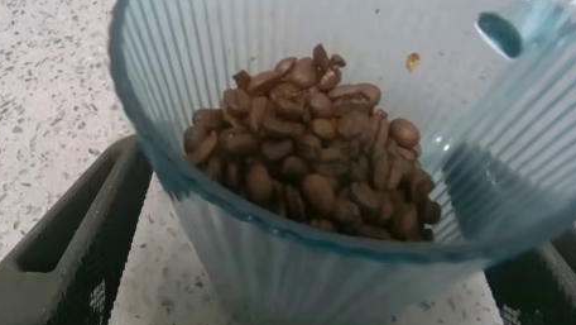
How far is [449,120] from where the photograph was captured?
125 mm

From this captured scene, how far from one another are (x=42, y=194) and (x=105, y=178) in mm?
87

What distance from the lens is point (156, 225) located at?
160 millimetres

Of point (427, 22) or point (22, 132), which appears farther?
point (22, 132)

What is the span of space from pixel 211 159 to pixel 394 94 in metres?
0.06

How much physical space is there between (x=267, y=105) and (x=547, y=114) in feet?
0.23

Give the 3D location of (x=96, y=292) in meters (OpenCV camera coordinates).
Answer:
(-0.040, 0.027, 0.082)

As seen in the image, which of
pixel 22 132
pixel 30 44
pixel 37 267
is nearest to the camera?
pixel 37 267

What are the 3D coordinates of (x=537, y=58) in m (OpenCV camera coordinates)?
(0.058, -0.024, 0.098)

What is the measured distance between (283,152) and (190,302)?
0.229 ft

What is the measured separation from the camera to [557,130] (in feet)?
0.29

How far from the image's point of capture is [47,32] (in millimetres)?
213

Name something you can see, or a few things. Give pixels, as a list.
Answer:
- ribbed blue-grey cup (372, 253)

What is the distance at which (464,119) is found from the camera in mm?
120

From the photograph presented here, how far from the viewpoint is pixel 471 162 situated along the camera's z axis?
0.381 ft

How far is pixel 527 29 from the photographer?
0.10m

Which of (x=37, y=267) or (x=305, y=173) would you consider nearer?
(x=37, y=267)

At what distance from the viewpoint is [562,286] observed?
0.08 m
